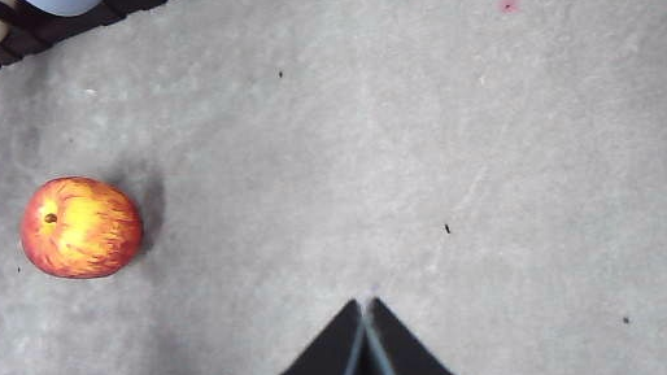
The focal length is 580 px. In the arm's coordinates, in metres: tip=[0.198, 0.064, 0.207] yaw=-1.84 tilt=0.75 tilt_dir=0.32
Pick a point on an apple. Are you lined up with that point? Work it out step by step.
Apple: pixel (81, 229)
Going straight down, the gripper lands at: (536, 329)
Error right in the image ≈ -0.284 m
Error up in the image ≈ 0.063 m
Image right, in the arm's axes = (cos(yaw), sin(yaw)) = (cos(-1.84), sin(-1.84)) = (-0.266, -0.964)
Image up, in the arm's axes = (-sin(yaw), cos(yaw)) = (0.964, -0.266)
Move = error right × image right + error up × image up = -0.284 × (-0.266, -0.964) + 0.063 × (0.964, -0.266) = (0.136, 0.257) m
Target = tip + move = (0.198, 0.064) + (0.136, 0.257) = (0.334, 0.321) m
Distance to move = √(0.136² + 0.257²) = 0.291 m
Lined up (within 0.02 m)? 0.291 ≥ 0.02, so no
